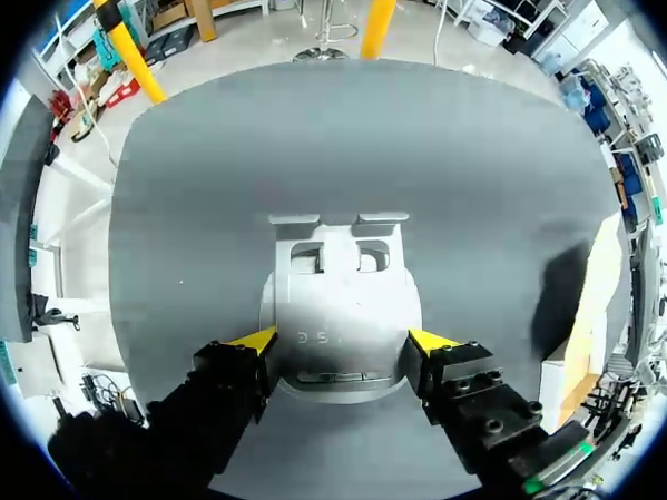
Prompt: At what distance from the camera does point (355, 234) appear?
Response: 98 mm

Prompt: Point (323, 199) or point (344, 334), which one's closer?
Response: Point (344, 334)

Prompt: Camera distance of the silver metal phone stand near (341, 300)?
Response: 92 mm

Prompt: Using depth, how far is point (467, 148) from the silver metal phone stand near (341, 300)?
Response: 246 mm

